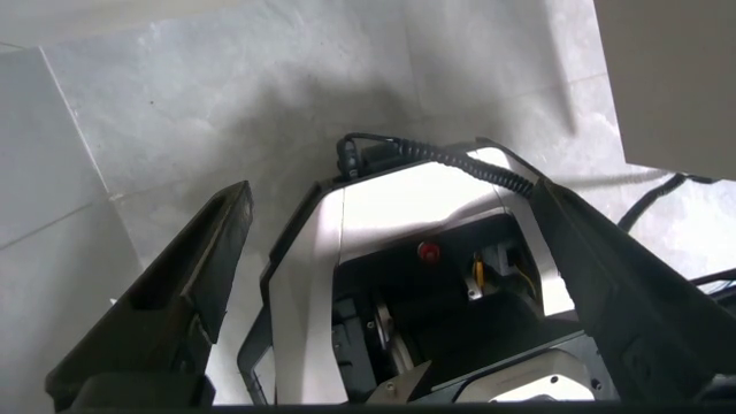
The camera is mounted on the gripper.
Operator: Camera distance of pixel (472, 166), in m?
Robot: About 0.463 metres
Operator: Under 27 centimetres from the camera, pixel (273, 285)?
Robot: No
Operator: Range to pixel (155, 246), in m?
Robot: About 0.660 metres
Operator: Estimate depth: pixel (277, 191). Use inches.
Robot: About 26.6 inches
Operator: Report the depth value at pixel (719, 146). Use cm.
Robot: About 51.1 centimetres
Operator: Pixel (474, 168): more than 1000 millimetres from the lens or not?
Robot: No
